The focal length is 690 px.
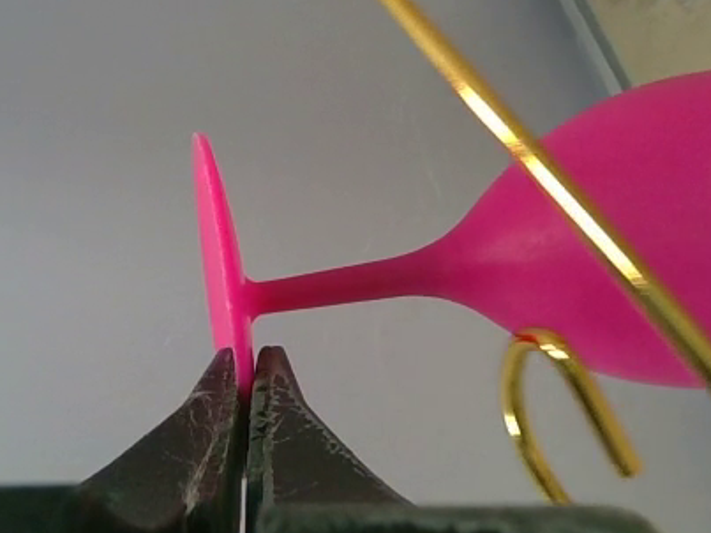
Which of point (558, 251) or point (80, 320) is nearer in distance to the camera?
point (558, 251)

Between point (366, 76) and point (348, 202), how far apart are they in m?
0.091

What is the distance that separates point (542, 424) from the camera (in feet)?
1.349

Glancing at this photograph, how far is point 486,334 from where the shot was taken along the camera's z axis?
41.7cm

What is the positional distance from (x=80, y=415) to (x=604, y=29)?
39.1 cm

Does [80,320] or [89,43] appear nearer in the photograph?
[80,320]

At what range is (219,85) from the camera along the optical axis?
40.8cm

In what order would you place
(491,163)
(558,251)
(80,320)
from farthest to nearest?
(491,163) > (80,320) > (558,251)

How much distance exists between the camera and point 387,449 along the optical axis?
1.231 ft

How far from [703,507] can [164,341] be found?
1.089 feet

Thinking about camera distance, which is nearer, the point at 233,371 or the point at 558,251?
the point at 233,371

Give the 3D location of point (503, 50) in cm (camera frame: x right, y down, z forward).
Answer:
(10.3, -15.2, 48.7)

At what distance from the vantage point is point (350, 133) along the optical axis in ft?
1.405

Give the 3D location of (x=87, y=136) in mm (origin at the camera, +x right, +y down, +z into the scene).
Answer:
(-150, -73, 370)

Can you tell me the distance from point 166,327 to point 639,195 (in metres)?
0.268

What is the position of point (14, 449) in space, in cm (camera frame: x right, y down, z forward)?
(-16.1, 8.7, 31.3)

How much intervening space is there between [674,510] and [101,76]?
1.381ft

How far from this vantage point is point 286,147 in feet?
1.346

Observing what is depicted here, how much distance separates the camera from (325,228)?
40.3cm

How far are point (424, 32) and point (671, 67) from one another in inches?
13.55

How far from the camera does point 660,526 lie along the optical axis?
1.369 ft

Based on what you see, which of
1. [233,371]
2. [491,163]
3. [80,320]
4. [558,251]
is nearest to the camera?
[233,371]

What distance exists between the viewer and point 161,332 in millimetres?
353
